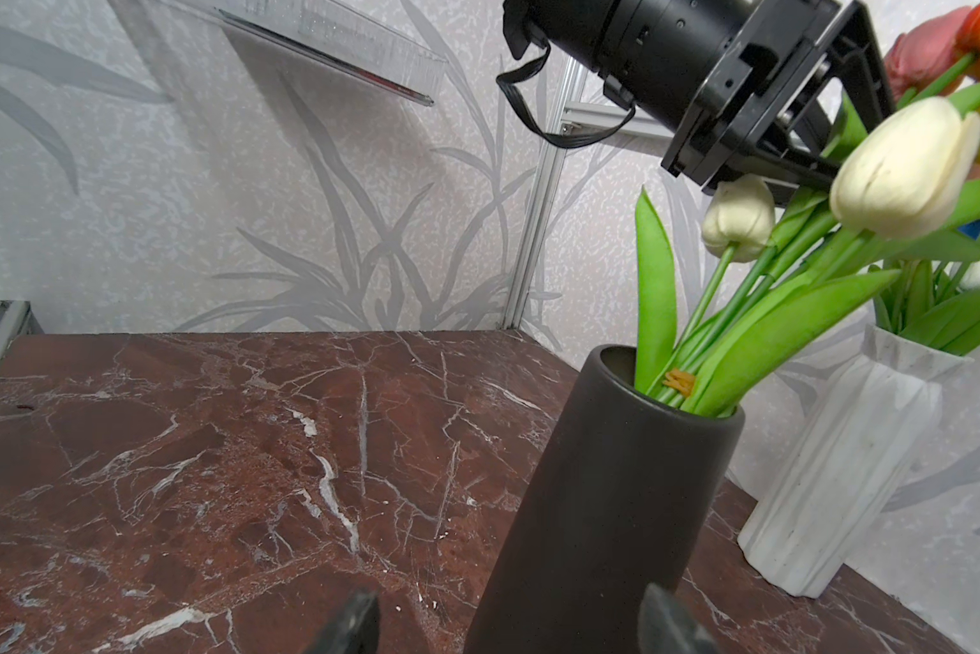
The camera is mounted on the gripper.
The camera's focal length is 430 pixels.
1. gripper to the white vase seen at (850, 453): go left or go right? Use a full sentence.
To center on the white vase seen at (850, 453), the arm must translate right.
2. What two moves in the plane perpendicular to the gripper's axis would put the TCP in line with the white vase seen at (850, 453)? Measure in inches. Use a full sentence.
In the gripper's frame, pointing the fingers straight at the white vase seen at (850, 453) calls for a shift of 11.8in to the right and 5.6in down.
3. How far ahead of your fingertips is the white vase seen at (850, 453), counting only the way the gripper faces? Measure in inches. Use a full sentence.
The white vase seen at (850, 453) lies ahead of the gripper tips, along the gripper axis, by 9.1in.
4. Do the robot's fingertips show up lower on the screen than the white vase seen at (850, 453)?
Yes.
